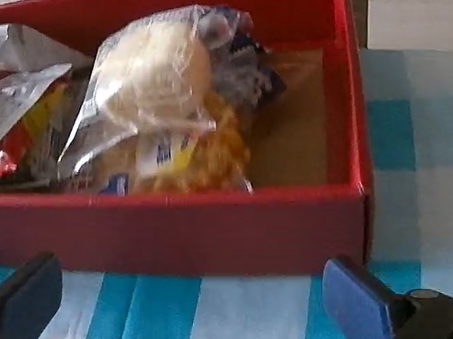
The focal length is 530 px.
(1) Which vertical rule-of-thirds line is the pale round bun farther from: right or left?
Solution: right
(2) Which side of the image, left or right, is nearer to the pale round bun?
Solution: left
